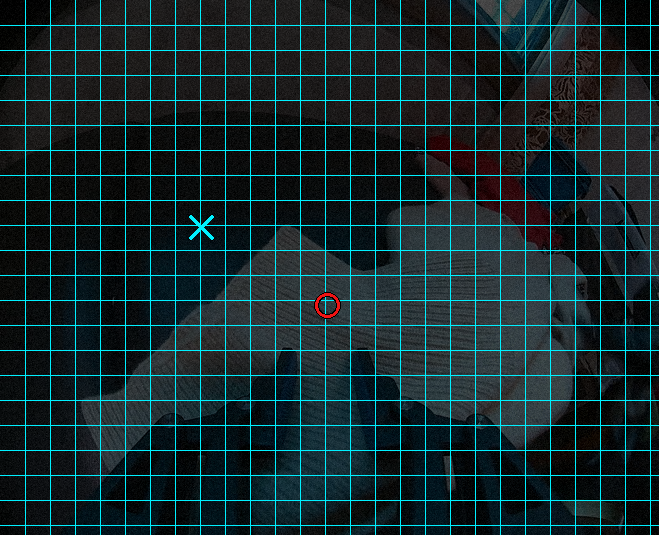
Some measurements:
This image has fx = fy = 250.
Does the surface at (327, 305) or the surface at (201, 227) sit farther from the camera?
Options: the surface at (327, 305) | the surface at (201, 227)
the surface at (201, 227)
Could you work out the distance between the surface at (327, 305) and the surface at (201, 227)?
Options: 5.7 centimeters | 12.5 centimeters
12.5 centimeters
